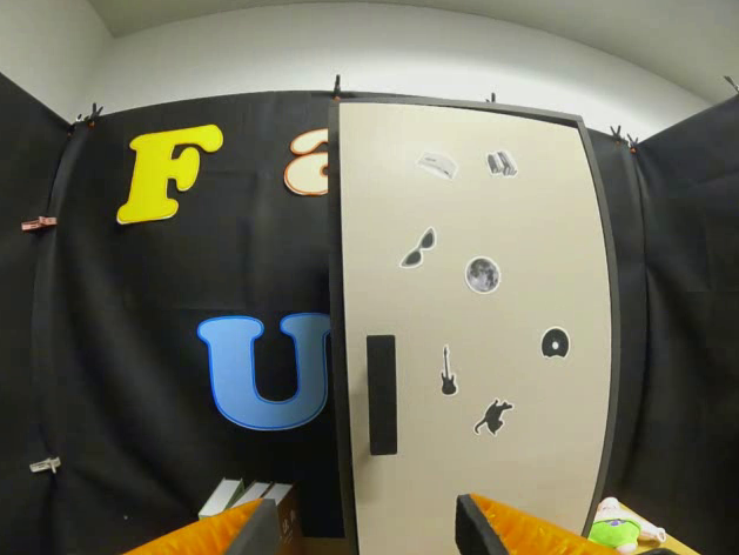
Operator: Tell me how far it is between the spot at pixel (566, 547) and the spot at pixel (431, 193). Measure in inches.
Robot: 16.4 inches
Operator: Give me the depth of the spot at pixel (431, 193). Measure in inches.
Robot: 17.2 inches
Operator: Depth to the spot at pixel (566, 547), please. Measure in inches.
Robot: 3.1 inches
